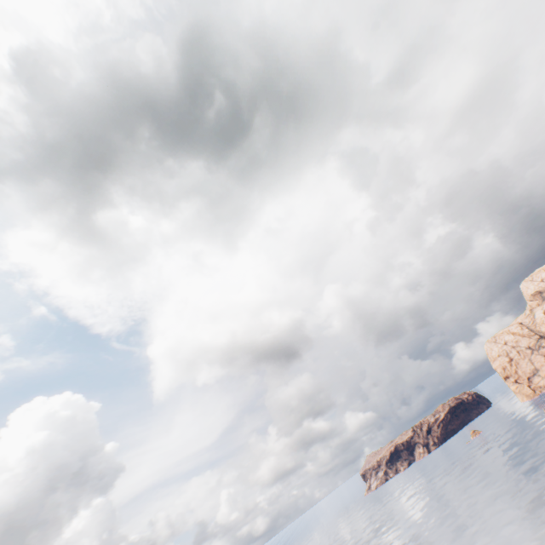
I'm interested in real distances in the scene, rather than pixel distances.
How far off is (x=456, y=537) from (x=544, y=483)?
21455 mm

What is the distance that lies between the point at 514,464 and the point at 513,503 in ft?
72.4

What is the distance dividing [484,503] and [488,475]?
17.2 m

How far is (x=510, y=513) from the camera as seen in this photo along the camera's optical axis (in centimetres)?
5372

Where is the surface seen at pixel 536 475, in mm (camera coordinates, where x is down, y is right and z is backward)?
(44835, 58182, -60156)

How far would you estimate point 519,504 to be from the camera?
179 ft

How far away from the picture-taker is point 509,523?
51219 mm

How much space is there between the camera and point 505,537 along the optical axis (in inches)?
1902

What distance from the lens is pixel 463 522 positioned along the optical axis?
206 feet

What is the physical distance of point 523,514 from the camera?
2000 inches

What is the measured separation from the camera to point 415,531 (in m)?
75.6

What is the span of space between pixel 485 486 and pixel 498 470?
765 cm

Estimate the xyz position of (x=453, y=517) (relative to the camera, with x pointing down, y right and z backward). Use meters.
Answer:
(61.54, 45.49, -68.50)

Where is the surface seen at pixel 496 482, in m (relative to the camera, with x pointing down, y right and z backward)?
(53.78, 57.49, -69.81)

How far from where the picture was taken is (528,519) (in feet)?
159

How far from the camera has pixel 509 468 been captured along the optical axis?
72.1 meters
